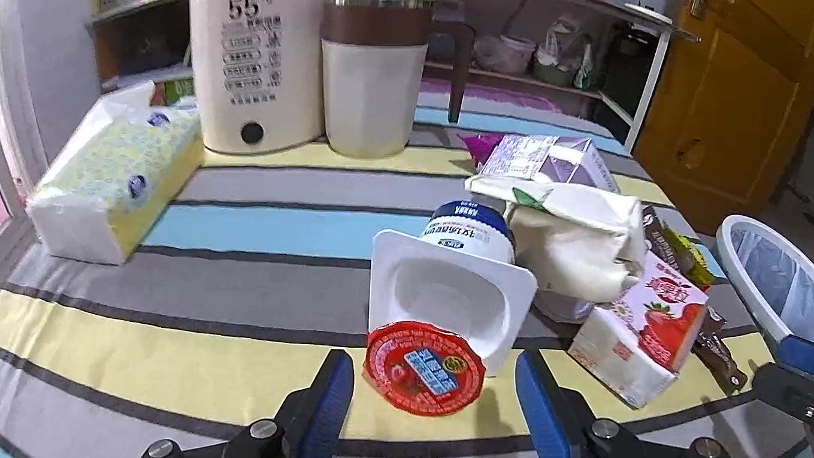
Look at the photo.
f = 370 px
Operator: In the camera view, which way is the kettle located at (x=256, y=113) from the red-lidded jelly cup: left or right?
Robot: Left.
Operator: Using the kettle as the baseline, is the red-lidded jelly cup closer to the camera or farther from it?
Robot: Closer.
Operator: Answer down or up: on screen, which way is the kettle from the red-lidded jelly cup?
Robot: Up.
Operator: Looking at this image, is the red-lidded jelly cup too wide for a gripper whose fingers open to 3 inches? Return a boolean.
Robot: False
